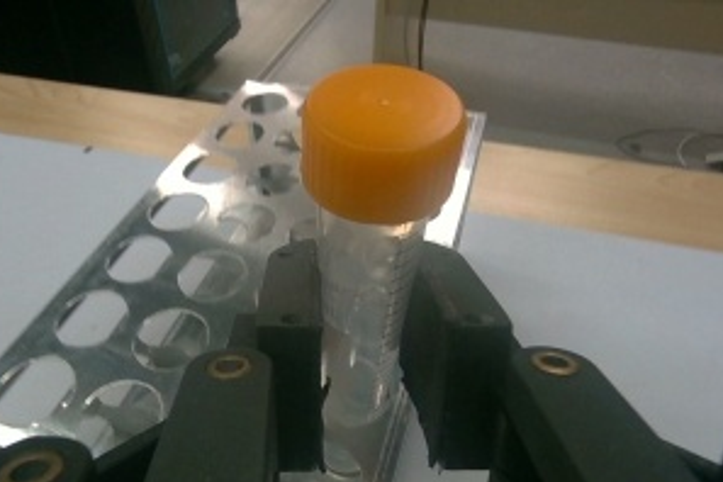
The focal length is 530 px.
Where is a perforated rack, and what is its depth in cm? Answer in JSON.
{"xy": [142, 310], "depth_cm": 14.4}
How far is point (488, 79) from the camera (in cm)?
183.3
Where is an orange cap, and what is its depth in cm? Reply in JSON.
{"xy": [383, 115], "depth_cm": 6.1}
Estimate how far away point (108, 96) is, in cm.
41.2
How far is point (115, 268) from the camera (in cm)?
15.6
